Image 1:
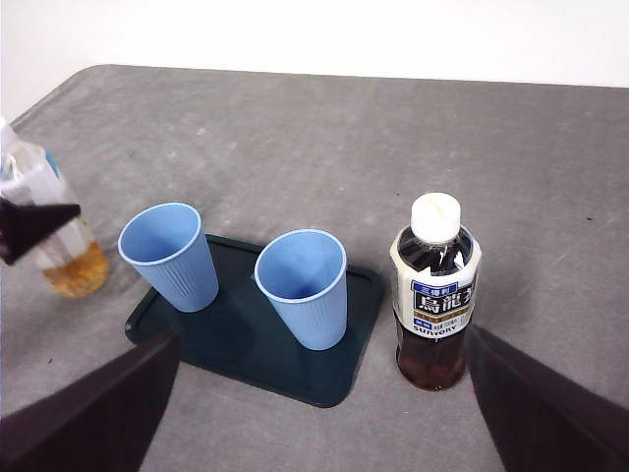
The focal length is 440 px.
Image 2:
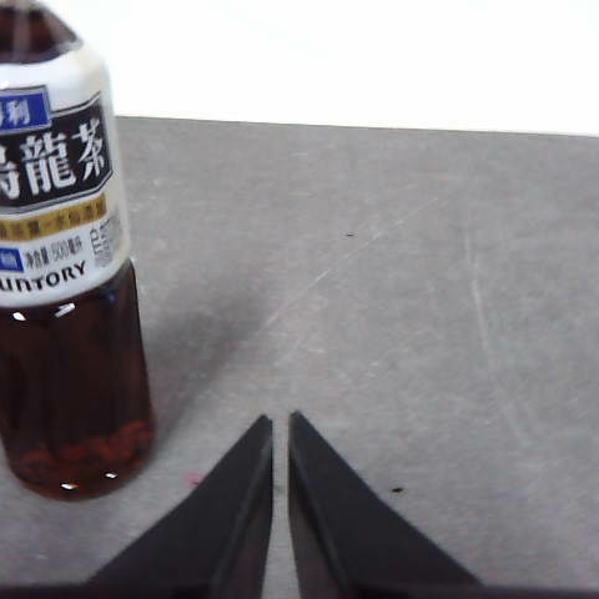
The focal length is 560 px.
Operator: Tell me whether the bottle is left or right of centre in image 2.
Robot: Left.
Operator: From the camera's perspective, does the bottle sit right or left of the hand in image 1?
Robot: Right.
